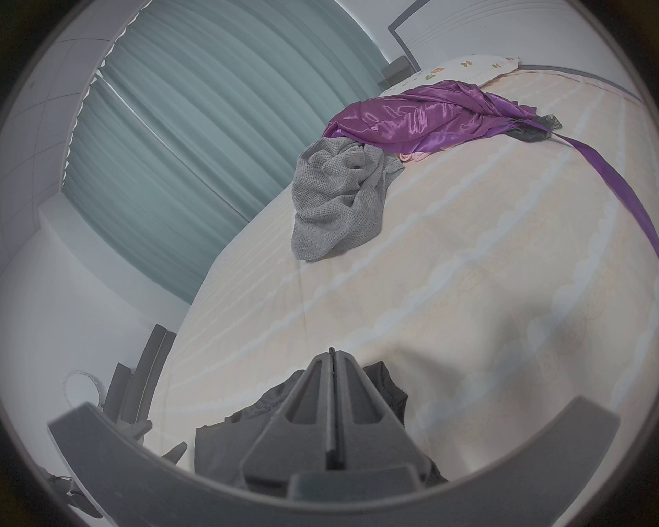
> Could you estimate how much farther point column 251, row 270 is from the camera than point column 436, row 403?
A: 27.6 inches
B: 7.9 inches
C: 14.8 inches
C
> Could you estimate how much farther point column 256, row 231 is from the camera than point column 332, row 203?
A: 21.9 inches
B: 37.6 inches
A
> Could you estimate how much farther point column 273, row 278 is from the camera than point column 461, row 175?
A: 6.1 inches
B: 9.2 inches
A
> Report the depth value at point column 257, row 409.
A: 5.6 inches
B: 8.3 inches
A
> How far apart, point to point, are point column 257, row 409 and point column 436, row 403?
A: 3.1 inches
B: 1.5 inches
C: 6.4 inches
C
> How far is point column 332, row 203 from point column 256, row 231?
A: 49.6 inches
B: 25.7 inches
B
